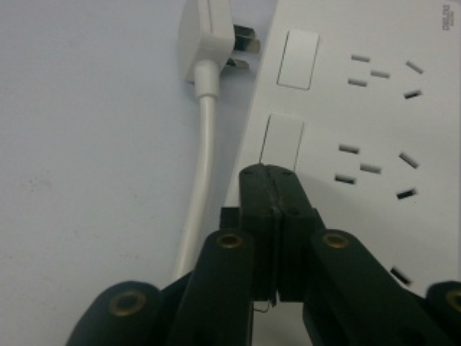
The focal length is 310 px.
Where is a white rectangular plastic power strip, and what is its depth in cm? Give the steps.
Location: (355, 118)
Edges: (241, 145), (459, 147)
Apparent size = √((459 − 241)² + (147 − 145)²) = 218 px
Actual size ≈ 8.6 cm
Depth = focal length × actual size / apparent size = 310 × 8.6 / 218 = 12.2 cm
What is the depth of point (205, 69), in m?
0.140
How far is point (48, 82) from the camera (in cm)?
16.6
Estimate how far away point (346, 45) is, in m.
0.139
